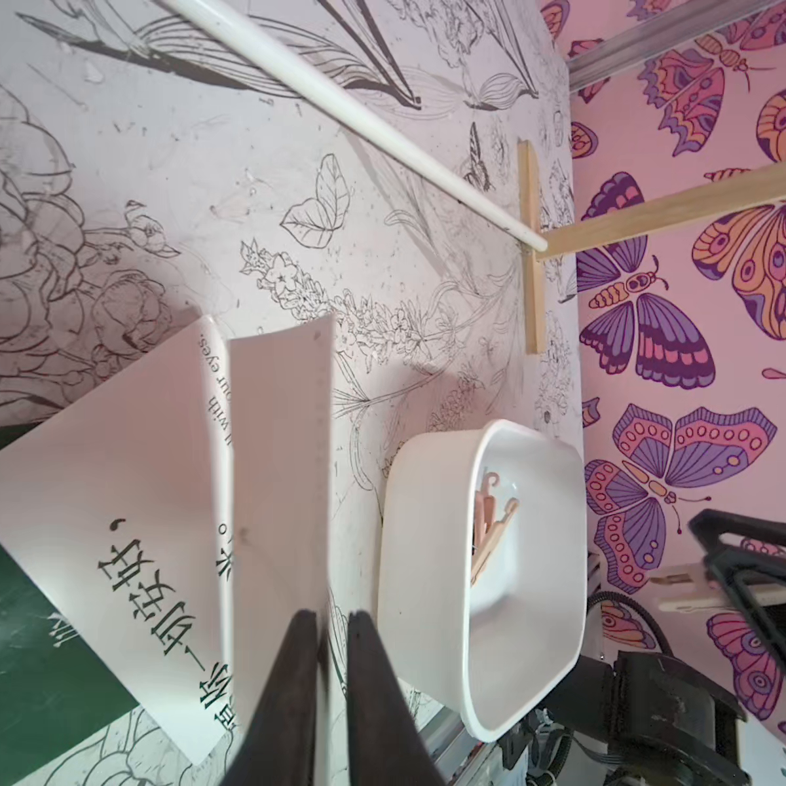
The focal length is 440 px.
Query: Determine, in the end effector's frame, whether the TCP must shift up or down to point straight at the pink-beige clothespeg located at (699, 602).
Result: Shift down.
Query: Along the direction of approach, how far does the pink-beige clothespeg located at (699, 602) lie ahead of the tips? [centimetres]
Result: Roughly 10.5 centimeters ahead of the tips.
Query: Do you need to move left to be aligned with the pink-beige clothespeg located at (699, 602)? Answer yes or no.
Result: No
